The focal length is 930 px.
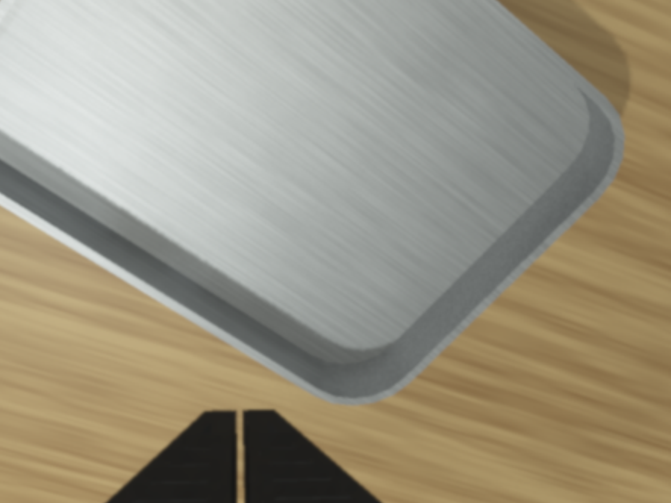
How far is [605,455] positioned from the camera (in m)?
0.325

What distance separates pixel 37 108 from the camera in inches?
9.19

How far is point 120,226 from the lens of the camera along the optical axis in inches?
9.97

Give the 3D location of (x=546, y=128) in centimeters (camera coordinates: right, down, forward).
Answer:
(5.7, -3.4, 25.8)

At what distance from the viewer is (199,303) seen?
25.7 centimetres

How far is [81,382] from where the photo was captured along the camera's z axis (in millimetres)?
280

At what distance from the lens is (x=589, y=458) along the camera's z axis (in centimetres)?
32.5

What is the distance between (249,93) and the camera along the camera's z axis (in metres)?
0.240

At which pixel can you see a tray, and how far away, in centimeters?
(277, 120), 24.5 centimeters

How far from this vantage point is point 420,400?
30.2 cm
